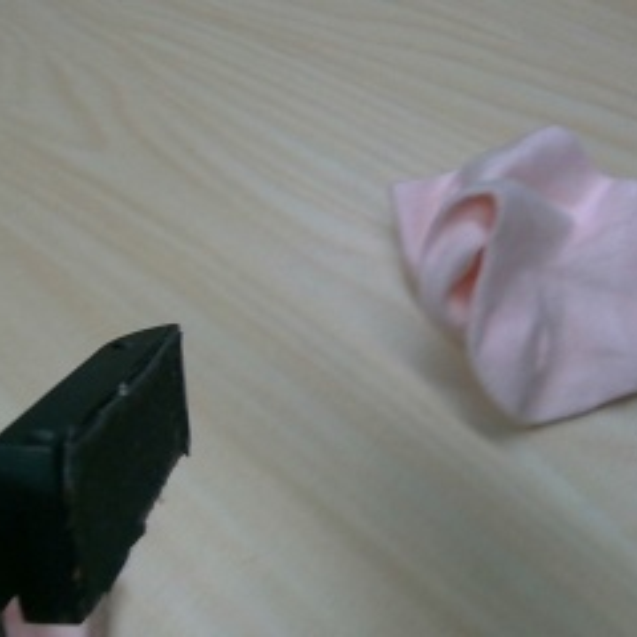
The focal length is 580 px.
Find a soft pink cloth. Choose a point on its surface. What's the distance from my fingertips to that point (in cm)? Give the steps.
Where the fingertips would meet: at (411, 351), depth ≈ 11.2 cm
Soft pink cloth: at (542, 242), depth ≈ 18.9 cm
Ahead = object depth - fingertip depth = 18.9 - 11.2 = 7.7 cm
Right of the fingertips ≈ 4.9 cm
Down from the fingertips ≈ -3.1 cm
Total distance = sqrt(ahead^2 + right^2 + down^2) = sqrt(7.7^2 + 4.9^2 + (-3.1)^2) = 9.6 cm
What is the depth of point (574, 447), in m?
0.17
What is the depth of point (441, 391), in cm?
18.2
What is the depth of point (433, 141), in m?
0.22
